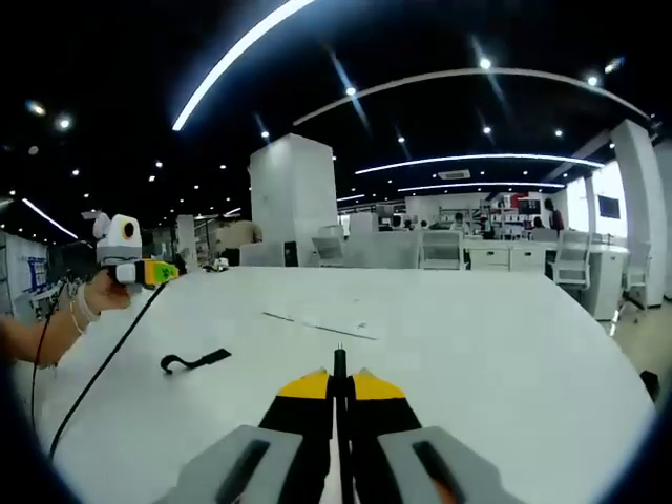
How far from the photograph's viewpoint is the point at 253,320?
46.7 cm

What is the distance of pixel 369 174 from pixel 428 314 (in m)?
5.622

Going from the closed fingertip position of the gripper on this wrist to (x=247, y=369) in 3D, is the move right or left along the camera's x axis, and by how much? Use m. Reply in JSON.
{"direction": "left", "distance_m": 0.141}

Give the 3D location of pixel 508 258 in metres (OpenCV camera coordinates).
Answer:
(1.604, -0.085, 1.633)

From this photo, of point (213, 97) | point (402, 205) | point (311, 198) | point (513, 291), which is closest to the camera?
point (513, 291)

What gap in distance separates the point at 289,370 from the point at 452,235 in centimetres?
205.2

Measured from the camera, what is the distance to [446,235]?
6.362ft

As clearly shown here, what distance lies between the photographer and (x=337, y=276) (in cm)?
91.3

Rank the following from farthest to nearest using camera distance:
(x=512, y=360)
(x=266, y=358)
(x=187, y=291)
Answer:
(x=187, y=291)
(x=266, y=358)
(x=512, y=360)

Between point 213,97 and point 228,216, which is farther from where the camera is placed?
point 228,216

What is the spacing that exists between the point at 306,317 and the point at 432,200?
5.853 meters

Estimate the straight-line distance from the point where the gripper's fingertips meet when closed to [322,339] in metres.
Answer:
0.247

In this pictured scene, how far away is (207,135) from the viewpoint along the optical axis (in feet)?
9.210

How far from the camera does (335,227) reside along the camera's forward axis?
286.4cm

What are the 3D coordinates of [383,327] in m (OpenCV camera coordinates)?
(0.083, 0.109, 0.389)

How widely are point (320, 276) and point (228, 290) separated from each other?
0.394m

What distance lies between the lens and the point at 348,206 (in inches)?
229.96

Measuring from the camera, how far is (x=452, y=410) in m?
0.165

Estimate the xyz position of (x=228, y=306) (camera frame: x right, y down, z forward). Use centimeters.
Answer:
(-32.3, 11.2, 58.6)

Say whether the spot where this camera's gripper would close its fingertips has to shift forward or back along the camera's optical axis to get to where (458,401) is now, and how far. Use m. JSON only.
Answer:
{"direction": "forward", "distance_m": 0.047}

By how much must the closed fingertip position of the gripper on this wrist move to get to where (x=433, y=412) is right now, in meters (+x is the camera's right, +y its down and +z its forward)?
(0.082, 0.087, 0.042)

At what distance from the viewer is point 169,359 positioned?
0.235m

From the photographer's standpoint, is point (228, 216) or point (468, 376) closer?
point (468, 376)

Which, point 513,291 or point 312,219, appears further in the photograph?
point 312,219

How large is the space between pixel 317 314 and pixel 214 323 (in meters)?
0.248

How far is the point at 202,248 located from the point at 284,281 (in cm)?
726.9

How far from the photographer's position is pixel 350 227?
267.5 centimetres
